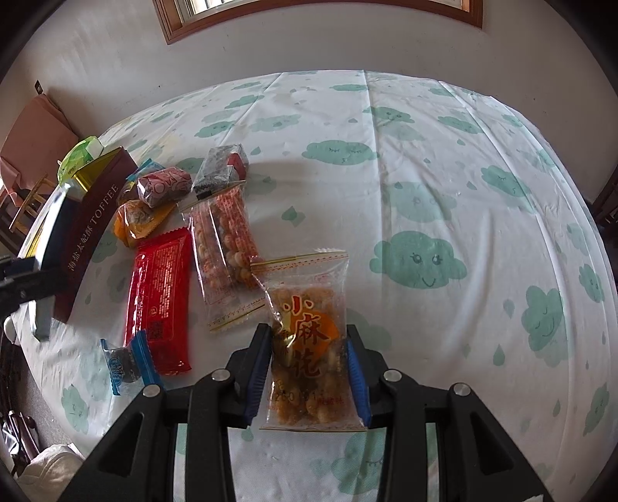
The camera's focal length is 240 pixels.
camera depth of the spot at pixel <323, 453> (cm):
9.7
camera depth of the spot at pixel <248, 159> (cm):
22.4
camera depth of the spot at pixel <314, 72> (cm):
37.8
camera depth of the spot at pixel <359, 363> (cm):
8.6
